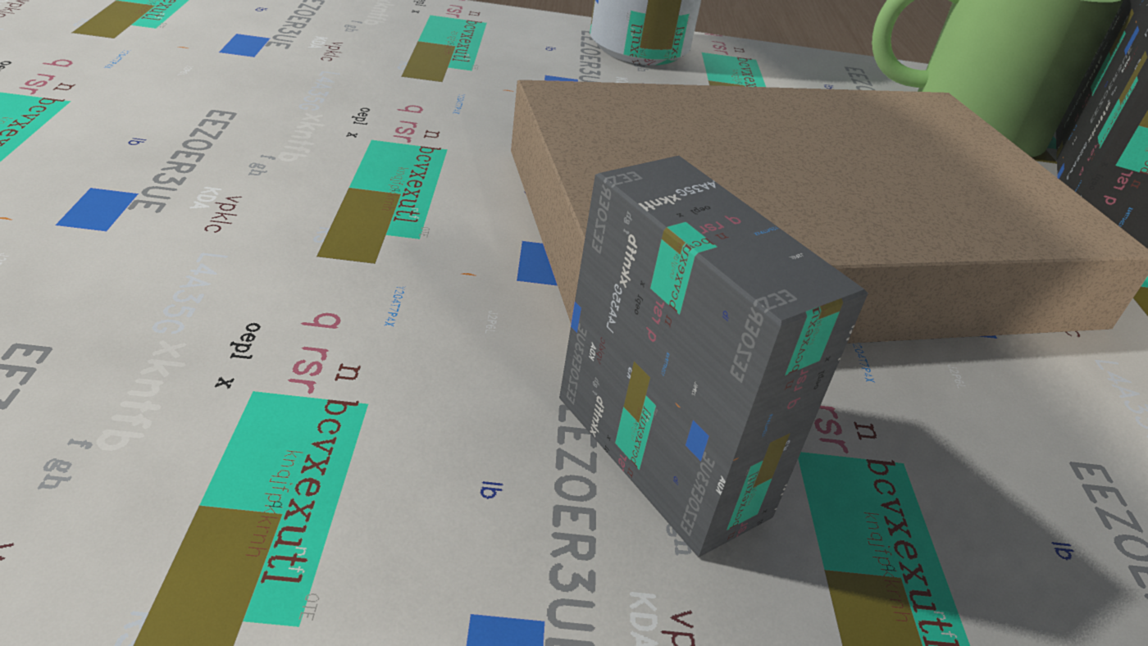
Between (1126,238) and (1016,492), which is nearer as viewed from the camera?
(1016,492)

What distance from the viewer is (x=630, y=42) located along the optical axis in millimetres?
491

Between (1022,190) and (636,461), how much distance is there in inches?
8.68

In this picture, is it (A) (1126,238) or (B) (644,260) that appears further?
(A) (1126,238)

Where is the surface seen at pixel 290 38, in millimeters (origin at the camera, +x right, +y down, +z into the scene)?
(-154, -155, 468)

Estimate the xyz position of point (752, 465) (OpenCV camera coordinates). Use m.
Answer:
(0.045, 0.036, 0.216)

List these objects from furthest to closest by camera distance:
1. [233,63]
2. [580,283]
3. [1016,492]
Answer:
[233,63] → [1016,492] → [580,283]

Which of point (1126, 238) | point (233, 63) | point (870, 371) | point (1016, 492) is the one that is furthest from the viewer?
point (233, 63)

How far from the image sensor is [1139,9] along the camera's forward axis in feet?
1.359

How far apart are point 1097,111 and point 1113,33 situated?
62 mm

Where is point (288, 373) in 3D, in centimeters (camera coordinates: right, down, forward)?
(-8.9, 1.6, 26.7)

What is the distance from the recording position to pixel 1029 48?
431 millimetres

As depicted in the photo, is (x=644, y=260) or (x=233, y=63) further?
(x=233, y=63)

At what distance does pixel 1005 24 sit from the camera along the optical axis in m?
0.431

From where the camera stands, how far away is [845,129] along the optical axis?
1.243 feet

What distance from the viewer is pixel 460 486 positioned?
241mm

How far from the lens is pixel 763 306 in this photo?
185 mm

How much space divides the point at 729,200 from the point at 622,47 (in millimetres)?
302

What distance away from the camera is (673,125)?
1.179ft

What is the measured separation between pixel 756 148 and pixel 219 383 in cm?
22.3

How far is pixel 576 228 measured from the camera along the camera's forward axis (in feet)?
0.954

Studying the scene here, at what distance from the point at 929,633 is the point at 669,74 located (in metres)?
0.357

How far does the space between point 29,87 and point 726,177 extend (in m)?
0.314
